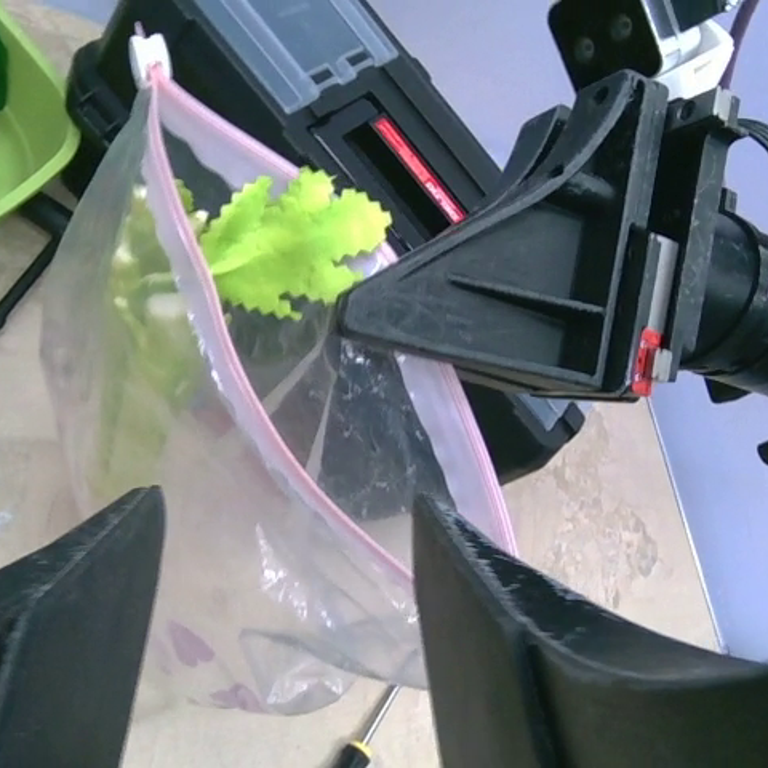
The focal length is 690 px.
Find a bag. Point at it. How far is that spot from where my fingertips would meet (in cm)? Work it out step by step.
Where the fingertips would meet: at (286, 501), depth ≈ 14.8 cm
Bag: at (268, 592), depth ≈ 22.3 cm
Forward = object depth − fingertip depth = 22.3 − 14.8 = 7.5 cm
Right of the fingertips ≈ -1.0 cm
Down from the fingertips ≈ 4.2 cm
Distance = √(forward² + right² + down²) = √(7.5² + (-1.0)² + 4.2²) = 8.7 cm
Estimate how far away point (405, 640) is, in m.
0.21
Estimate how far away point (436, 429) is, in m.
0.22
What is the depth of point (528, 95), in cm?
82.2
